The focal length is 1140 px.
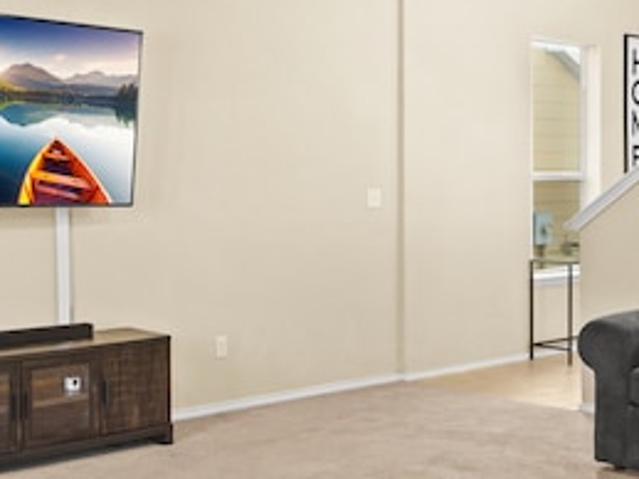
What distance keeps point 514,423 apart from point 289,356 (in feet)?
4.61

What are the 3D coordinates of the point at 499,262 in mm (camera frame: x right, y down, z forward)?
(1204, 161, 7636)

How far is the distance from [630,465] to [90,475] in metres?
2.26

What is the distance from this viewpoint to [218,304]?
242 inches

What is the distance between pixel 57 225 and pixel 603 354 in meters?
2.60

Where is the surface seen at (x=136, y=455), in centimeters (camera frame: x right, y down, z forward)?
(-83, 98, 513)

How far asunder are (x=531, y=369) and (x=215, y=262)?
7.99 ft

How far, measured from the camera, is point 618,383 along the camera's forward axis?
4.71 meters

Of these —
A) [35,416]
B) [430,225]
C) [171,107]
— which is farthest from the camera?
[430,225]

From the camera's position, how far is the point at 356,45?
6800mm

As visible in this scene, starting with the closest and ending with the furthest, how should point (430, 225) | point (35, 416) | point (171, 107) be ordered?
point (35, 416), point (171, 107), point (430, 225)

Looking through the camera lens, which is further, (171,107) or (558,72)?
(558,72)

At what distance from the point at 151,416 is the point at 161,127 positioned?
59.5 inches

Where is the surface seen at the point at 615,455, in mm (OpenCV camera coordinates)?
(1242, 907, 4737)

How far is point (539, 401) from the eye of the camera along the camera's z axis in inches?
249

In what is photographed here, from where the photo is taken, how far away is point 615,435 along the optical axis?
4.73 m

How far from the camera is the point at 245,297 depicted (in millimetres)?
6264

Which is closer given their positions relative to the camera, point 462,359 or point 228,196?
point 228,196

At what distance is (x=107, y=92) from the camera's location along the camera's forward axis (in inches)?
213

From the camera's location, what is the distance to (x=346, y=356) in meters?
6.78

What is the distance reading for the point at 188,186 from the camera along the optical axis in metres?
6.00

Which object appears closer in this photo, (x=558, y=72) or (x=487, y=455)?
(x=487, y=455)

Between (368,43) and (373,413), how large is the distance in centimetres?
225
